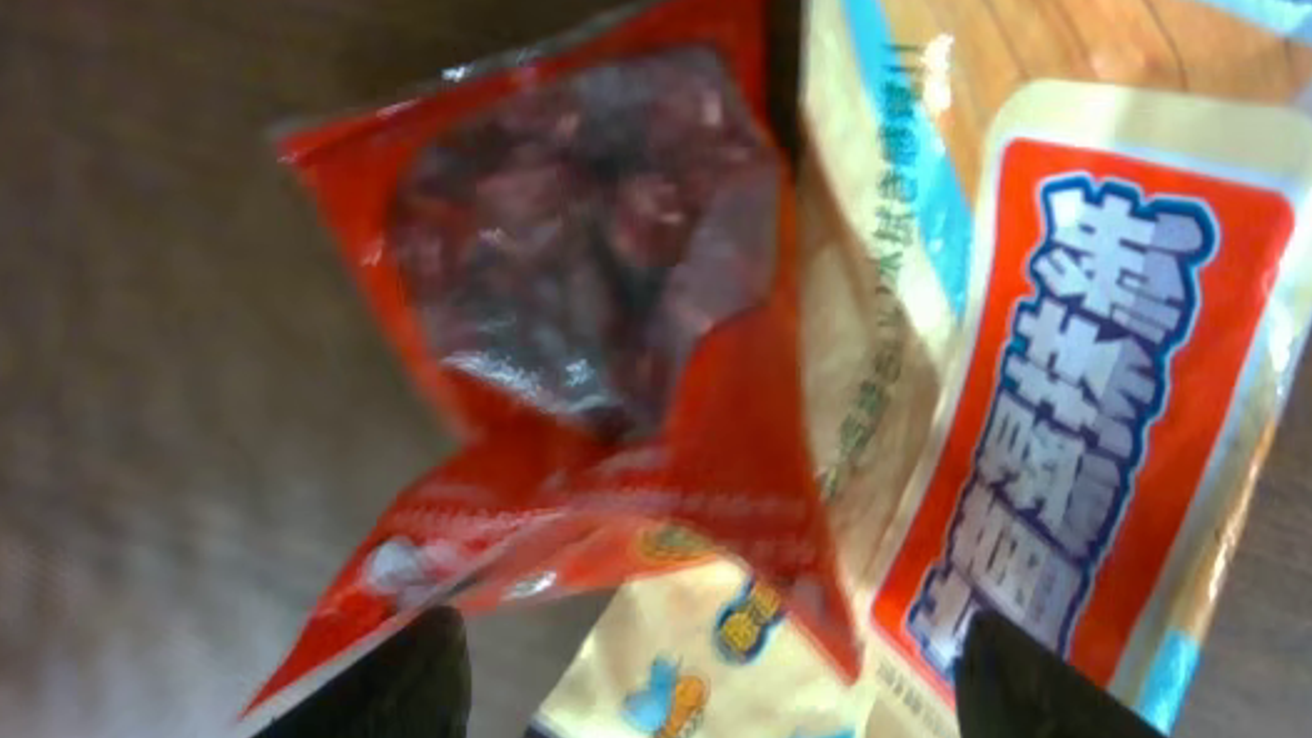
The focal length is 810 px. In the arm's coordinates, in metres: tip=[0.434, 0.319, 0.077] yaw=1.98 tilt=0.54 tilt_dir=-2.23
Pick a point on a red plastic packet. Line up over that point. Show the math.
Red plastic packet: at (564, 305)
Where the gripper would land: (761, 591)
Gap right in the image ≈ -0.042 m
Gap up in the image ≈ 0.047 m
Image right, in the arm's axes = (cos(yaw), sin(yaw)) = (cos(1.98), sin(1.98)) = (-0.398, 0.917)
Image up, in the arm's axes = (-sin(yaw), cos(yaw)) = (-0.917, -0.398)
Move = gap right * image right + gap up * image up = -0.042 * (-0.398, 0.917) + 0.047 * (-0.917, -0.398) = (-0.026, -0.057) m
Target = tip + move = (0.434, 0.319) + (-0.026, -0.057) = (0.408, 0.262) m
Length of the move = sqrt((-0.026)^2 + (-0.057)^2) = 0.063 m
Lined up already (within 0.02 m)? 0.063 >= 0.02, so no
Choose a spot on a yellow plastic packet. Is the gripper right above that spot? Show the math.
Yellow plastic packet: at (1091, 382)
Where the gripper would land: (761, 591)
Gap right in the image ≈ 0.044 m
Gap up in the image ≈ 0.032 m
Image right, in the arm's axes = (cos(yaw), sin(yaw)) = (cos(1.98), sin(1.98)) = (-0.398, 0.917)
Image up, in the arm's axes = (-sin(yaw), cos(yaw)) = (-0.917, -0.398)
Move = gap right * image right + gap up * image up = 0.044 * (-0.398, 0.917) + 0.032 * (-0.917, -0.398) = (-0.047, 0.028) m
Target = tip + move = (0.434, 0.319) + (-0.047, 0.028) = (0.387, 0.347) m
Length of the move = sqrt((-0.047)^2 + 0.028^2) = 0.055 m
Lined up (within 0.02 m)? 0.055 >= 0.02, so no
